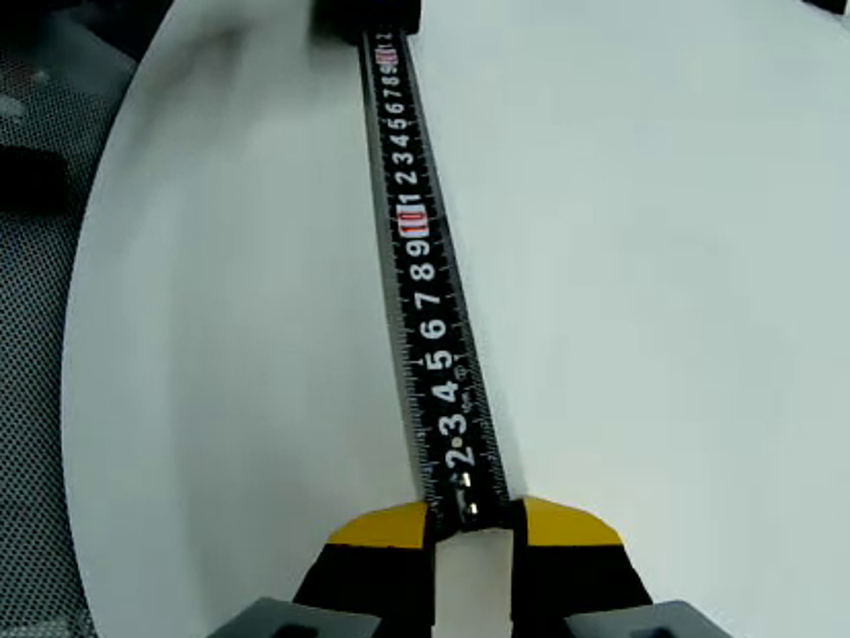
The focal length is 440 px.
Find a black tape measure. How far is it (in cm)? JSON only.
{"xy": [462, 481], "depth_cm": 10.7}
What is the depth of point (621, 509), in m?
0.124
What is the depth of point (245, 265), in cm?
16.2
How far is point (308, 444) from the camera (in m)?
0.135
